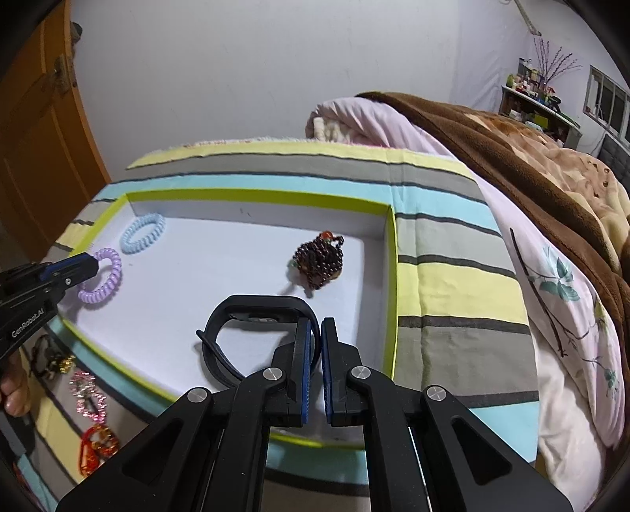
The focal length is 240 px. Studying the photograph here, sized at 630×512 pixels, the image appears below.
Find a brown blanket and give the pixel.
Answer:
[512, 157]

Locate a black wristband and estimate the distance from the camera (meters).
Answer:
(255, 307), 0.123 meters

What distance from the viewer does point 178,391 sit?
105 mm

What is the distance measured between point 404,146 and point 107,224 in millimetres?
466

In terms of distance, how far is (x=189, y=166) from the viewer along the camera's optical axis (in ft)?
0.975

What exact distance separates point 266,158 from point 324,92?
42.13 inches

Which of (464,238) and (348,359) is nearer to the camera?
(348,359)

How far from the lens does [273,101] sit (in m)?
1.027

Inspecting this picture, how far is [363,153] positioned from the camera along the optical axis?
0.959ft

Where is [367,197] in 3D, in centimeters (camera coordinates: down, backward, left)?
(-5.7, -22.7, -5.1)

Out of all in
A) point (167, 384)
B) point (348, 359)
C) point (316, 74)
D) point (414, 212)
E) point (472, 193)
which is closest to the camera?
point (348, 359)

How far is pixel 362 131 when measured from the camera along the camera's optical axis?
47.1cm

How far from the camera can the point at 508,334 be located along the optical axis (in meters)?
0.122

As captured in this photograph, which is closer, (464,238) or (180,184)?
(464,238)

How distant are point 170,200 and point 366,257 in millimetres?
190

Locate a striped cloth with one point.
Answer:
(453,284)

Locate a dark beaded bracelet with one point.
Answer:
(318, 260)

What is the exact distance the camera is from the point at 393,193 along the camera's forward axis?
22.9 centimetres

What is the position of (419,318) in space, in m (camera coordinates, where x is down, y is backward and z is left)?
(0.039, -0.140, -0.066)

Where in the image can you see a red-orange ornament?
(98, 445)

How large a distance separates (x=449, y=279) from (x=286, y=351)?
0.127 metres

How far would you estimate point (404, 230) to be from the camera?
193mm
